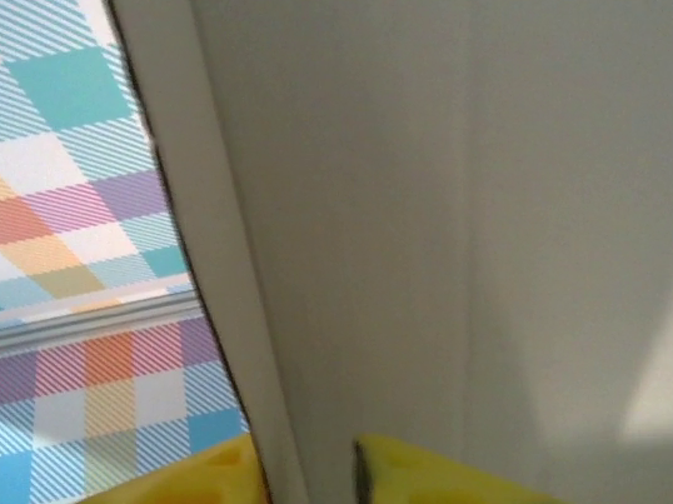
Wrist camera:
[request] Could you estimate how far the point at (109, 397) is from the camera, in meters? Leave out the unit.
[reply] 0.805
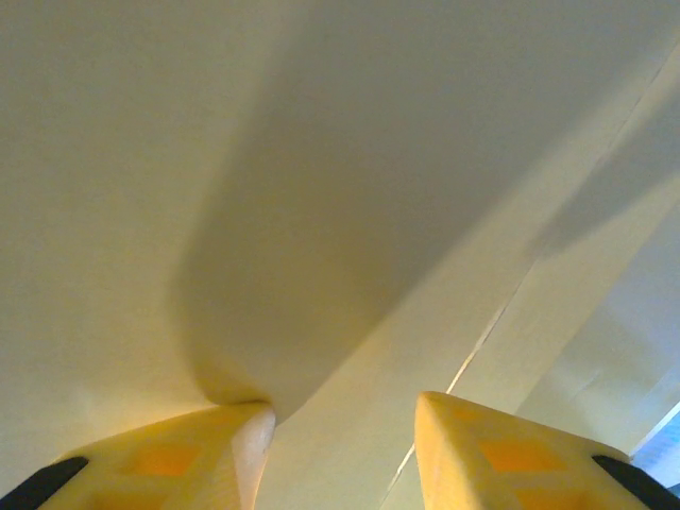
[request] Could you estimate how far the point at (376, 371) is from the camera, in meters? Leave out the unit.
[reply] 0.096
